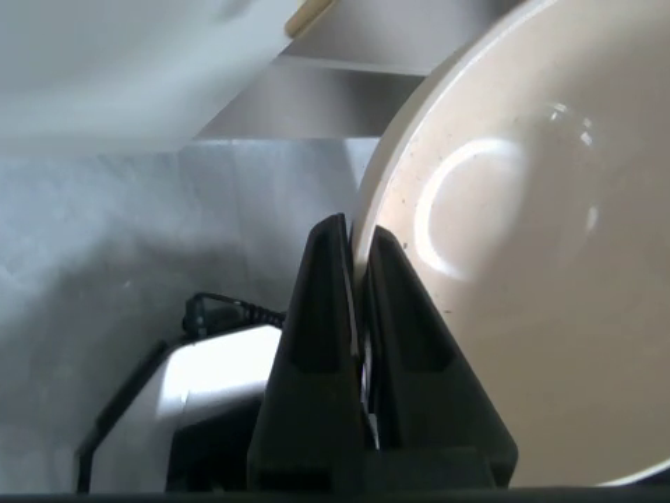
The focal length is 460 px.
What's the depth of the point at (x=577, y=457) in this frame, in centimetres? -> Approximately 16.9 centimetres.
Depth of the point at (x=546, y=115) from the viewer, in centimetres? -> The depth is 17.2 centimetres.
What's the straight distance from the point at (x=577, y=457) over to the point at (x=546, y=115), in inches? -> My estimate is 5.0 inches.
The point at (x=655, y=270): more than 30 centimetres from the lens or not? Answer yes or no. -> No.
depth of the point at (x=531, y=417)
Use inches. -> Close to 7.1 inches.
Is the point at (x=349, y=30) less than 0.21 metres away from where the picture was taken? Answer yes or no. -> No.
